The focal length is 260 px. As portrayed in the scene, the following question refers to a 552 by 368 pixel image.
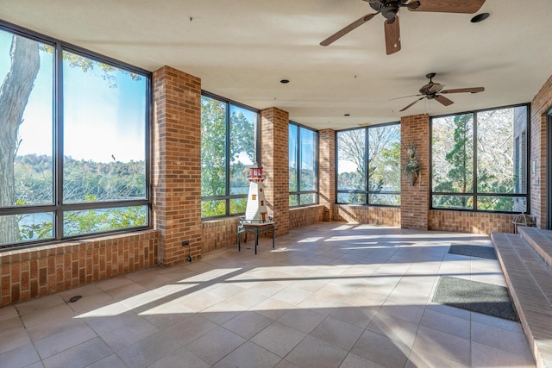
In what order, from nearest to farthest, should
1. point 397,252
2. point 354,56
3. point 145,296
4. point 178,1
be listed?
point 178,1 → point 145,296 → point 354,56 → point 397,252

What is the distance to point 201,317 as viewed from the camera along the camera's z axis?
2.50 m

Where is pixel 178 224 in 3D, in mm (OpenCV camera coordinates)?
(-1523, 631, 4082)

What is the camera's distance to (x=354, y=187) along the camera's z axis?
8312 mm

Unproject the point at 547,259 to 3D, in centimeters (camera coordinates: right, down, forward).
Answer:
(345, 96, 333)

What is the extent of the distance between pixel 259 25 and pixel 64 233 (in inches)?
136

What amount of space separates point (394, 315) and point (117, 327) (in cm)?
255

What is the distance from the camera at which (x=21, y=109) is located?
3023 millimetres

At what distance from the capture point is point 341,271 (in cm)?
372

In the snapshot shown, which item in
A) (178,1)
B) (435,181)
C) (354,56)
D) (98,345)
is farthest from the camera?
(435,181)

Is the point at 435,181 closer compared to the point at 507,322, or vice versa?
the point at 507,322

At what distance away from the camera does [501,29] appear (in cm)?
290

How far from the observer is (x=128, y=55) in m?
3.61

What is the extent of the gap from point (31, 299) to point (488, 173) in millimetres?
8550

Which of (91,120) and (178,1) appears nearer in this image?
(178,1)

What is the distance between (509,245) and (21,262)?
6.80m

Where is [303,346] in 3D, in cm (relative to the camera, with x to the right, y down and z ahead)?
(21, 128, 205)

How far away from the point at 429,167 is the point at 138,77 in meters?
6.96

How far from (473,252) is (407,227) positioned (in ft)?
7.70

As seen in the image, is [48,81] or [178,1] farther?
[48,81]

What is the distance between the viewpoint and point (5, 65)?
2.90 meters

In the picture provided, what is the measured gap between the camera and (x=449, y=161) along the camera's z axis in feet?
22.0

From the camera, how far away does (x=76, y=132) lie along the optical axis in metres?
3.47
